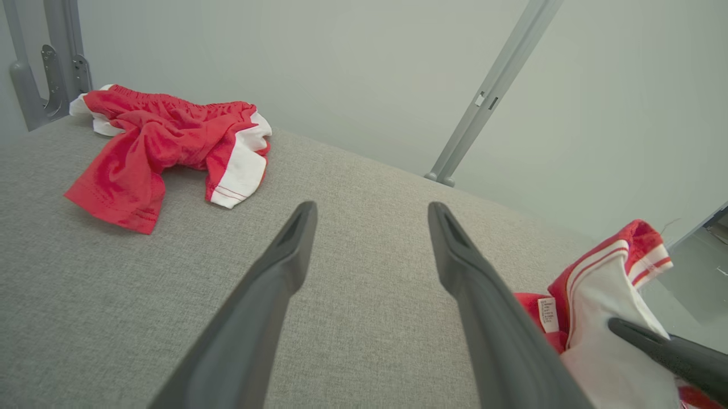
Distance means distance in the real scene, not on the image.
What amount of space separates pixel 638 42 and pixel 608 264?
76.7 cm

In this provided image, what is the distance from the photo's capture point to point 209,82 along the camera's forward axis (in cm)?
69.9

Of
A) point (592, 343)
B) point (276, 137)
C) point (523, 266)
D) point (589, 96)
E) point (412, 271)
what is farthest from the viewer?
point (589, 96)

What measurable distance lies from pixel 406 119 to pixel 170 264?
2.140ft

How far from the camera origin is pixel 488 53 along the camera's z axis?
0.65 m

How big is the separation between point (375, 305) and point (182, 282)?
155 mm

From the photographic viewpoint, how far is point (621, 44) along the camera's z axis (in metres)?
0.64

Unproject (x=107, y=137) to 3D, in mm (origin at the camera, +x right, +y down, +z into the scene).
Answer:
(-286, -64, 302)

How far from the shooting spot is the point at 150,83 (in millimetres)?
700

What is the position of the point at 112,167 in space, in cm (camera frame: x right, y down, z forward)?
(-21.4, -2.3, 23.2)

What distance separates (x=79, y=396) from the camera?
0.468ft

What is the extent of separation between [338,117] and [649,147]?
914 millimetres

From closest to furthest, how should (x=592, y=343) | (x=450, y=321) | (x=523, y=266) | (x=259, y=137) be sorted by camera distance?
1. (x=592, y=343)
2. (x=450, y=321)
3. (x=259, y=137)
4. (x=523, y=266)

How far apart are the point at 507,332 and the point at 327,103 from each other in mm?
728

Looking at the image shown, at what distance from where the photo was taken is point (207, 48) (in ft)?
2.14

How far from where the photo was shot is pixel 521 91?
2.326ft

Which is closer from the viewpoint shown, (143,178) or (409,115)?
(143,178)

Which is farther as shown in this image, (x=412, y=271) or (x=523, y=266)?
(x=523, y=266)

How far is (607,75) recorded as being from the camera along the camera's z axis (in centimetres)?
67.7

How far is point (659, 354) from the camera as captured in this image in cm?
16.5

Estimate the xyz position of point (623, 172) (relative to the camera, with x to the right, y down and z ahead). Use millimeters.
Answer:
(806, -67, 833)

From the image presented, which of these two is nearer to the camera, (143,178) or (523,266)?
(143,178)

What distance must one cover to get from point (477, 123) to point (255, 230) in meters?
0.68
